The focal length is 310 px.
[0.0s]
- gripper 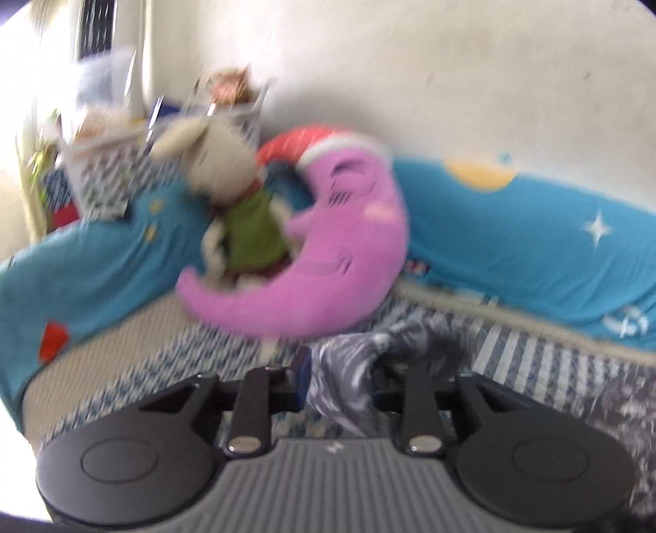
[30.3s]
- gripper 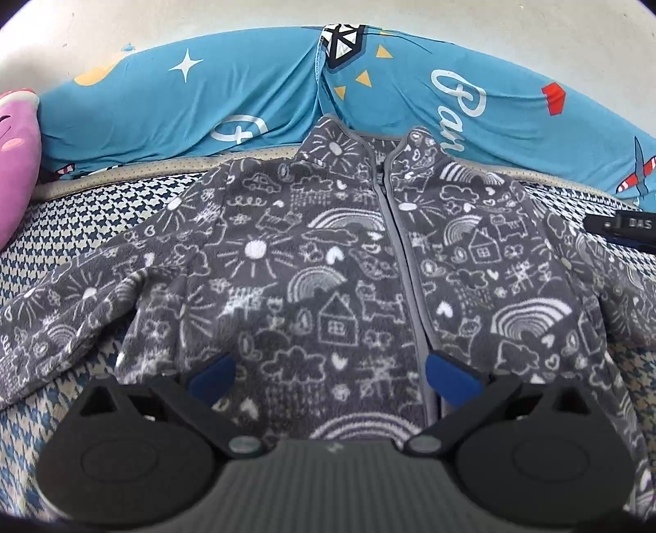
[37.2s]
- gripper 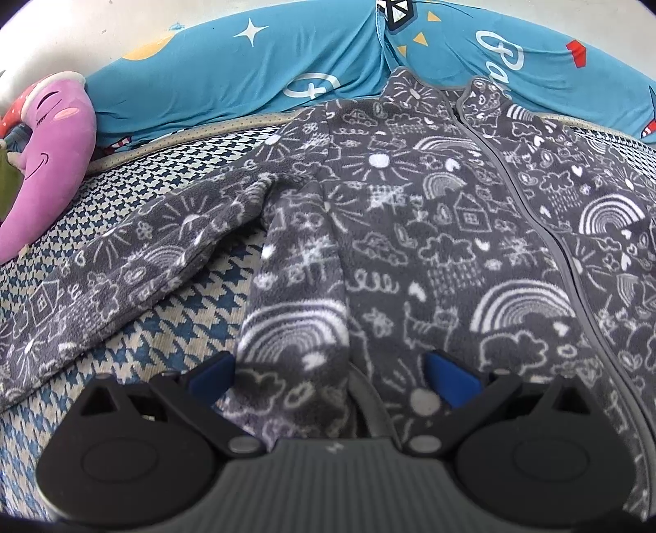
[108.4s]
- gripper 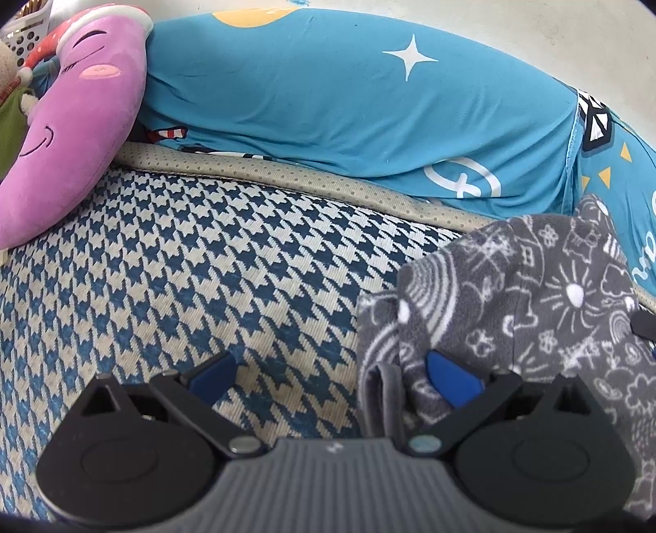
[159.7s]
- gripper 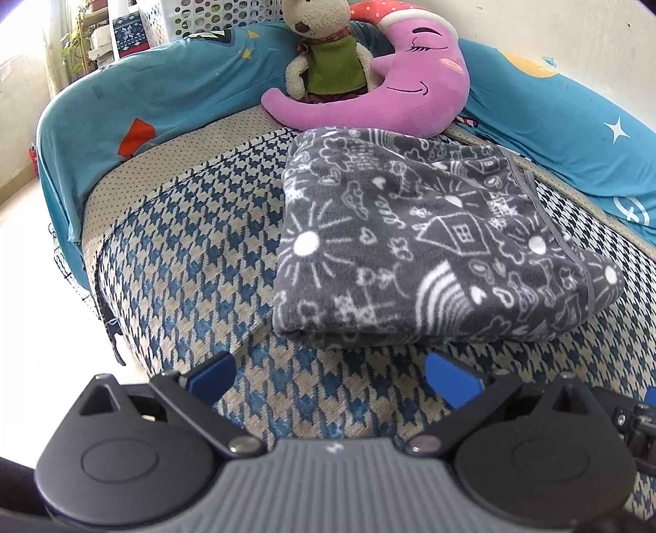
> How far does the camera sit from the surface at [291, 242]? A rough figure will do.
~7 inches.
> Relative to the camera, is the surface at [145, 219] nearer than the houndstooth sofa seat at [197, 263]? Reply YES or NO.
NO.
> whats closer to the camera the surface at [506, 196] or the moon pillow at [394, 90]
The surface at [506, 196].
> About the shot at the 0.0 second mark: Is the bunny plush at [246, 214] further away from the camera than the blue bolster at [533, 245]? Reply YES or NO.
YES.
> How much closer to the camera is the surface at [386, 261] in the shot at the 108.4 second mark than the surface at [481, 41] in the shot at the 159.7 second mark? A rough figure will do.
8 inches.
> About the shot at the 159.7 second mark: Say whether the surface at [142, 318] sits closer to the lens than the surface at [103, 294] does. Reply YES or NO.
YES.
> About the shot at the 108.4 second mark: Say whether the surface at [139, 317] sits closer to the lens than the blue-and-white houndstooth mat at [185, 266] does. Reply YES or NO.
YES.
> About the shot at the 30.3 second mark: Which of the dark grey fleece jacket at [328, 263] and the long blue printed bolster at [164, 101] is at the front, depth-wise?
The dark grey fleece jacket.
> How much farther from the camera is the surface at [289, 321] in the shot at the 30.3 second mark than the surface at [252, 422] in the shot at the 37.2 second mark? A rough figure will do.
3 inches.
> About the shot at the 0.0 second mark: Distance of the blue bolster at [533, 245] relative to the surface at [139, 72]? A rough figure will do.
~60 inches.
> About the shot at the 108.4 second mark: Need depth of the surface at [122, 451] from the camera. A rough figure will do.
~2 inches.
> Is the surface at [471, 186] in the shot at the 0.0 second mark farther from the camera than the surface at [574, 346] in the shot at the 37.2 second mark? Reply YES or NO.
YES.
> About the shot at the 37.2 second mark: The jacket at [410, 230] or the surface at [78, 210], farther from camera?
The surface at [78, 210].
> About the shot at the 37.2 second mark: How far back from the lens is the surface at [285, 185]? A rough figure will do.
~8 inches.
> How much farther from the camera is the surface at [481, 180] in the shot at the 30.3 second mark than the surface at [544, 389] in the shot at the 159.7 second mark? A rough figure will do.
8 inches.
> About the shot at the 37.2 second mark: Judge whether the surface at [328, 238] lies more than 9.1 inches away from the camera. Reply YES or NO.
NO.
